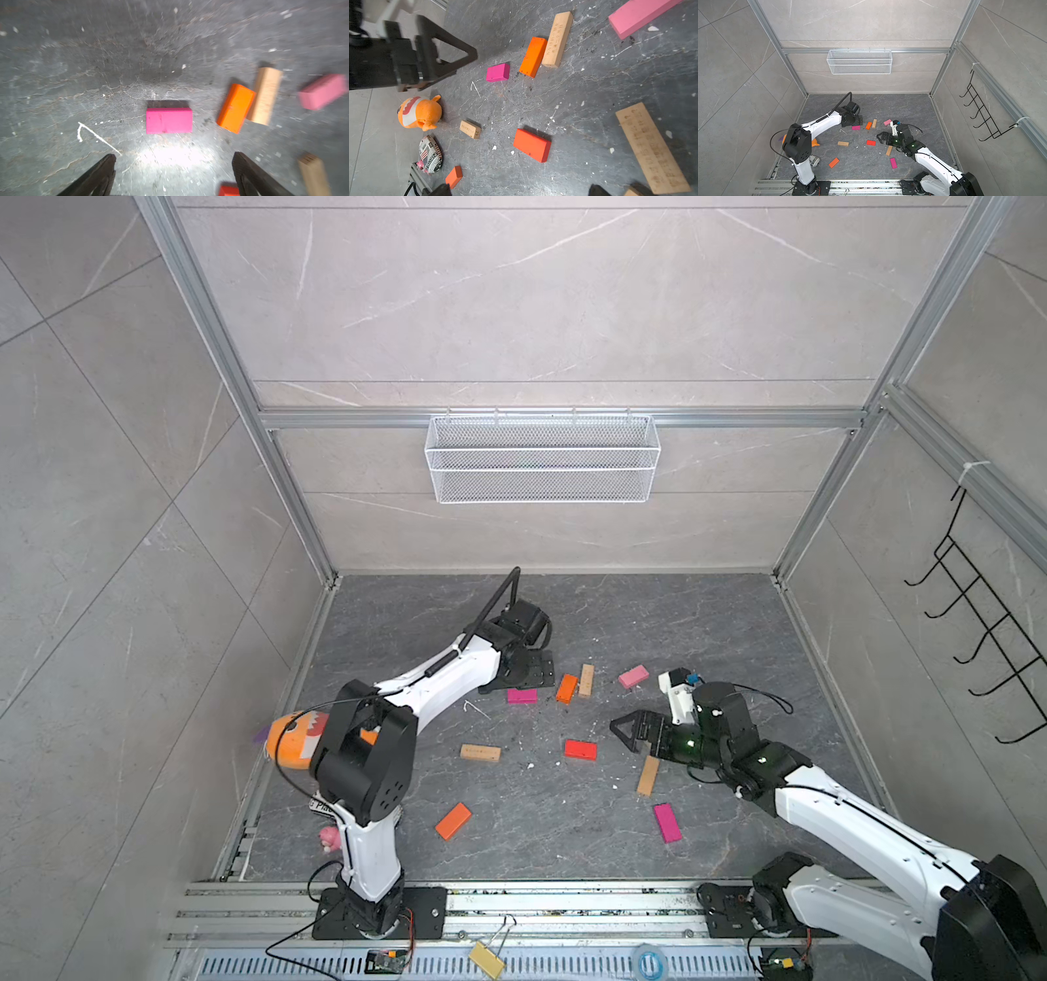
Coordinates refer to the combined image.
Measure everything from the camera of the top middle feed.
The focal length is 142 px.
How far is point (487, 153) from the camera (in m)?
0.309
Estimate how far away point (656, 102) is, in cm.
14.4
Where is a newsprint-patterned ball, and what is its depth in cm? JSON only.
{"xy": [430, 154], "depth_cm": 44.9}
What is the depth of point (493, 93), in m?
0.323
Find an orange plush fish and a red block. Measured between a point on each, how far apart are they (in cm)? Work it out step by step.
Orange plush fish: at (419, 112), depth: about 46.9 cm
Red block: at (532, 145), depth: about 21.7 cm
Offset across the image: about 35.4 cm
Depth offset = 46.9 - 21.7 = 25.2 cm
Distance = sqrt(offset across the image^2 + depth offset^2) = sqrt(35.4^2 + 25.2^2) = 43.5 cm
